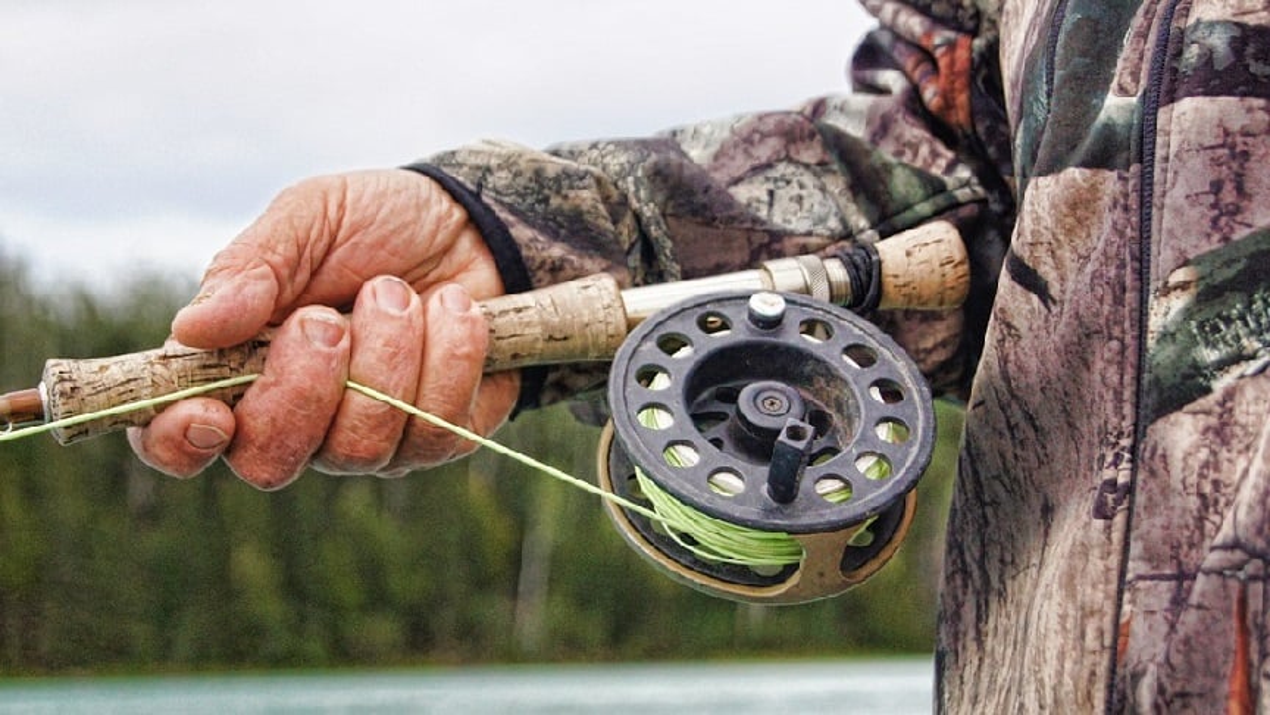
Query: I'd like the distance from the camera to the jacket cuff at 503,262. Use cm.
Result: It's roughly 76.0 centimeters from the lens.
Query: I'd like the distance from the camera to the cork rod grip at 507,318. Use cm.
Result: It's roughly 72.5 centimeters from the lens.
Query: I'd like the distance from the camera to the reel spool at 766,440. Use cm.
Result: It's roughly 64.8 centimeters from the lens.
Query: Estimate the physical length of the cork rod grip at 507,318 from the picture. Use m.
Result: About 0.284 meters.
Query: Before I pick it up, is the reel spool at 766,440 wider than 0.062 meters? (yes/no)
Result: yes
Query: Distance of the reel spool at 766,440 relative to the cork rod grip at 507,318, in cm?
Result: My estimate is 11.4 centimeters.
